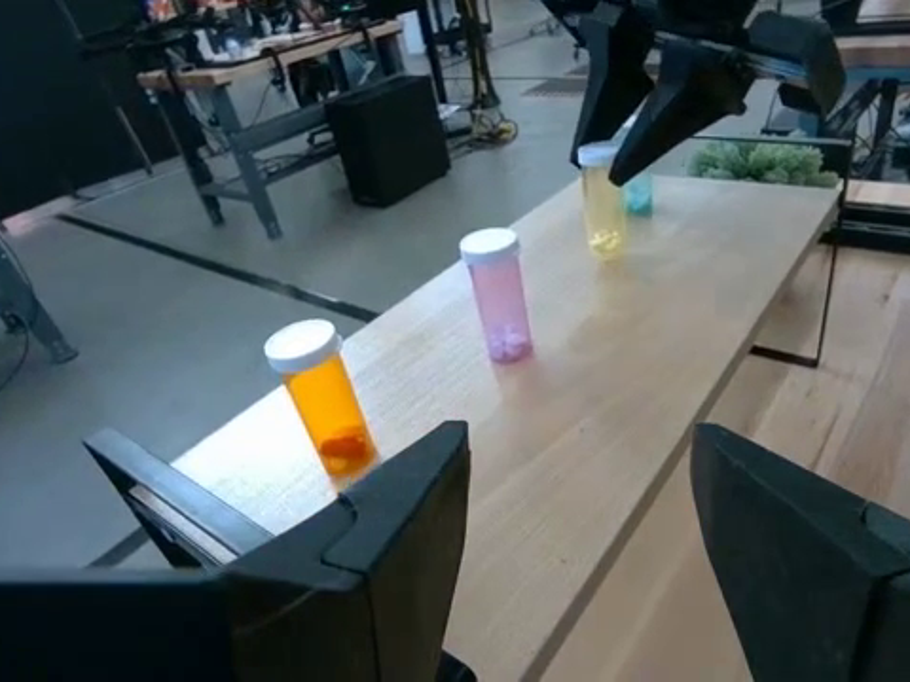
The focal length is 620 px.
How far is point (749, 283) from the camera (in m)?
0.331
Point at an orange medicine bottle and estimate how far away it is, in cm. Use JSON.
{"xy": [302, 347], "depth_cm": 22.1}
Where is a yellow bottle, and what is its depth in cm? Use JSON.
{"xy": [601, 192], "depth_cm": 34.4}
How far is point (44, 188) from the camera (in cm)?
383.3
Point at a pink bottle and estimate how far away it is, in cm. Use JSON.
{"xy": [488, 245], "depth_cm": 27.1}
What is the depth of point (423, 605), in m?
0.074
